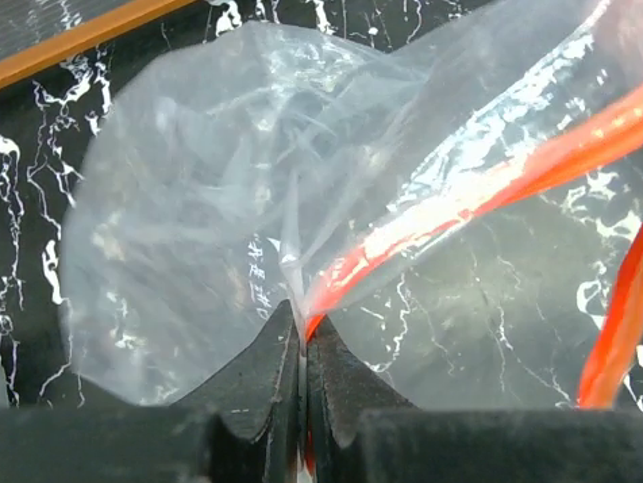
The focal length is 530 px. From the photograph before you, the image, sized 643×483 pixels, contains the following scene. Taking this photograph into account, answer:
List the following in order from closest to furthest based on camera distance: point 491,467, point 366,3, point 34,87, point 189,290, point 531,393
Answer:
point 491,467
point 189,290
point 531,393
point 366,3
point 34,87

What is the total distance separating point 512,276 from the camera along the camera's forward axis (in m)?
0.349

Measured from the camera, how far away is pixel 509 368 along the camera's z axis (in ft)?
1.101

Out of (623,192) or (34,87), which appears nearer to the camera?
(623,192)

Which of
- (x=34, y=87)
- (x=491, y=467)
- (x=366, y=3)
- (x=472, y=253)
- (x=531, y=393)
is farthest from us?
(x=34, y=87)

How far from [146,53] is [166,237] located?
0.255m

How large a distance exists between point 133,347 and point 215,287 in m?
0.065

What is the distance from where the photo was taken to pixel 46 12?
1.540ft

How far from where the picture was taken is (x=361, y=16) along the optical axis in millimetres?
415

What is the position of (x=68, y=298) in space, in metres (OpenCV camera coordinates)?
(-0.194, 0.044, 0.400)

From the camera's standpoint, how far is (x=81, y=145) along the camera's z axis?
432 mm

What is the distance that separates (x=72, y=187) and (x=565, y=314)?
0.378 m

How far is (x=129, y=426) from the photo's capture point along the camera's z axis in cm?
3.3

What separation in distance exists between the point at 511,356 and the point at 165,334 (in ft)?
0.702

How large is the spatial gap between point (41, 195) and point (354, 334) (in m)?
0.280

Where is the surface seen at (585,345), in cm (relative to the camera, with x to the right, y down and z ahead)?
(16.5, 6.5, 33.1)

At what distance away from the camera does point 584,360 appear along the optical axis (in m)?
0.329

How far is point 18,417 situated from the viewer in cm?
3.3

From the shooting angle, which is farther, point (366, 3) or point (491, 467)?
point (366, 3)

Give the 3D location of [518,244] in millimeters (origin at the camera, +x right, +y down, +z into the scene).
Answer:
(130, 2, 353)

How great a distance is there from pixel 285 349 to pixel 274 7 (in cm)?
39.0

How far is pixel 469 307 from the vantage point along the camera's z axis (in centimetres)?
34.9

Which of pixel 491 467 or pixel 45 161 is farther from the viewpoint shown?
pixel 45 161
